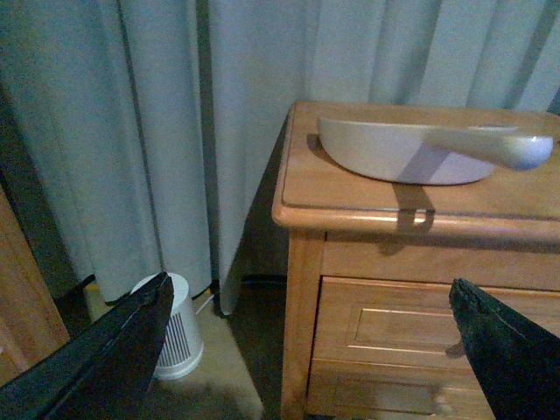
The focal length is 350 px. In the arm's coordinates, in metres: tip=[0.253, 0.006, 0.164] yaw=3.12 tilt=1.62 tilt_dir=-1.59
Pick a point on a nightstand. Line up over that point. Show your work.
Nightstand: pixel (350, 201)
Where the gripper would land: below the picture
Error right in the picture ≈ 0.060 m
Error up in the picture ≈ 0.219 m
Picture right, in the arm's axes = (cos(yaw), sin(yaw)) = (cos(3.12), sin(3.12)) = (-1.000, 0.022)
Picture up, in the arm's axes = (-sin(yaw), cos(yaw)) = (-0.022, -1.000)
Move = error right × picture right + error up × picture up = 0.060 × (-1.000, 0.022) + 0.219 × (-0.022, -1.000) = (-0.065, -0.218) m
Target = tip + move = (0.253, 0.006) + (-0.065, -0.218) = (0.188, -0.212) m
Distance to move = √((-0.065)² + (-0.218)²) = 0.227 m
Already lined up (within 0.02 m)? 0.227 ≥ 0.02, so no
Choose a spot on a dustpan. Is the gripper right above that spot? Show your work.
Dustpan: pixel (394, 157)
Where the gripper would land: below the picture
Error right in the picture ≈ 0.103 m
Error up in the picture ≈ 0.245 m
Picture right, in the arm's axes = (cos(yaw), sin(yaw)) = (cos(3.12), sin(3.12)) = (-1.000, 0.022)
Picture up, in the arm's axes = (-sin(yaw), cos(yaw)) = (-0.022, -1.000)
Move = error right × picture right + error up × picture up = 0.103 × (-1.000, 0.022) + 0.245 × (-0.022, -1.000) = (-0.108, -0.243) m
Target = tip + move = (0.253, 0.006) + (-0.108, -0.243) = (0.145, -0.237) m
Distance to move = √((-0.108)² + (-0.243)²) = 0.266 m
Lined up (within 0.02 m)? 0.266 ≥ 0.02, so no
